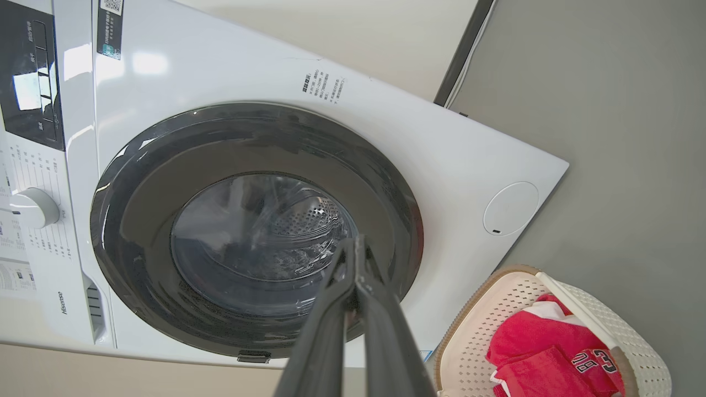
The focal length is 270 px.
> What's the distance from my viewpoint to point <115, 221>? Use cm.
approximately 35.8 cm
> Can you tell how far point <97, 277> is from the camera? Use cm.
approximately 45.8 cm
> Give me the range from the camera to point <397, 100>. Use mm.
approximately 371 mm
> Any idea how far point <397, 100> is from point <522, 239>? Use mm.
approximately 398 mm
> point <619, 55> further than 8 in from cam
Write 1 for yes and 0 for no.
1
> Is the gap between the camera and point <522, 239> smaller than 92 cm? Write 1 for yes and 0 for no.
1
